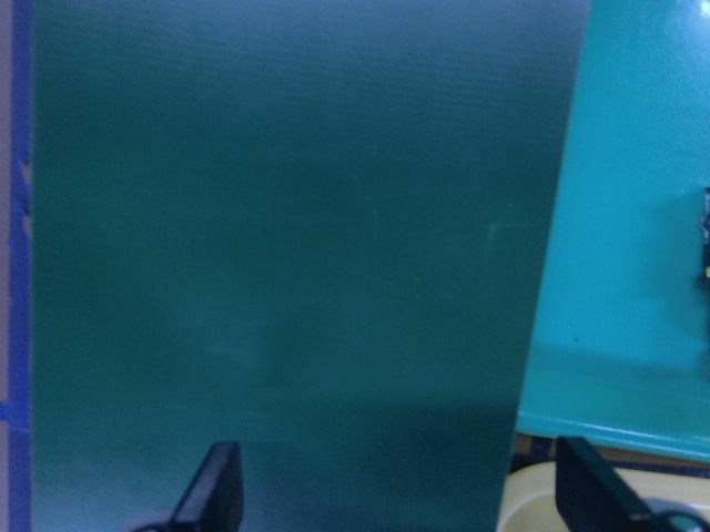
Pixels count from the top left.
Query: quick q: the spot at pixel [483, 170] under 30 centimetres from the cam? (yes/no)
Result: yes
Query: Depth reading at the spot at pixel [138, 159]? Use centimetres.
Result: around 14.5 centimetres
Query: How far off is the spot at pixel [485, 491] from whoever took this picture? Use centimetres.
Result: around 16.8 centimetres
